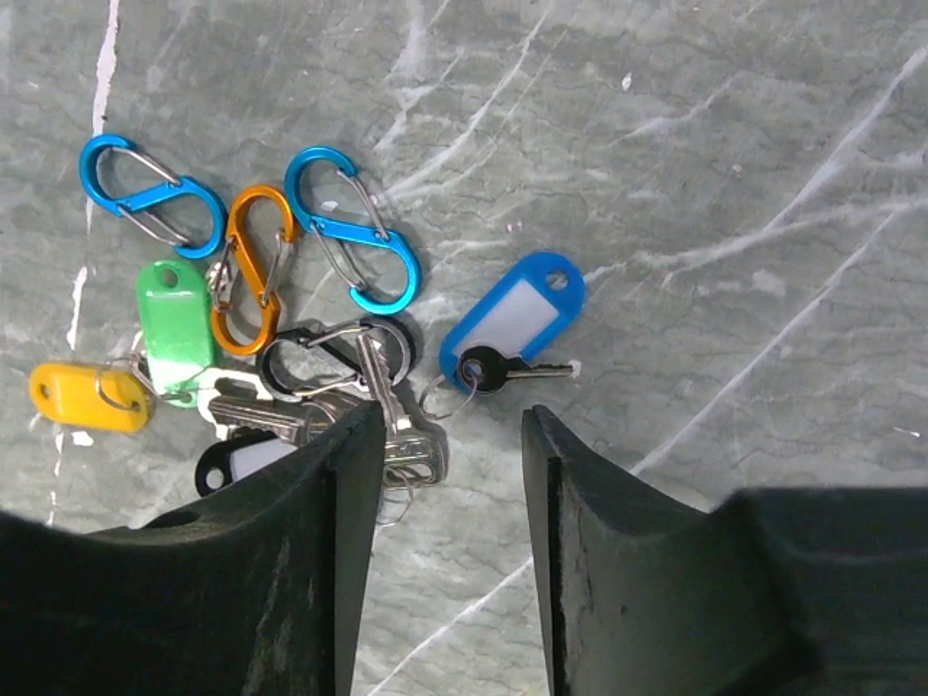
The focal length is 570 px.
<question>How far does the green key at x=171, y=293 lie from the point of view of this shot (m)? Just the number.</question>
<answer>0.176</answer>
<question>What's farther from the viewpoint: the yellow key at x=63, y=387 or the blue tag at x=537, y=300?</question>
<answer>yellow key</answer>
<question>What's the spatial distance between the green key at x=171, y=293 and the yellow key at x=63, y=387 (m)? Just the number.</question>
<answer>0.062</answer>
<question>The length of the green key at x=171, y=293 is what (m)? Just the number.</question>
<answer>0.042</answer>
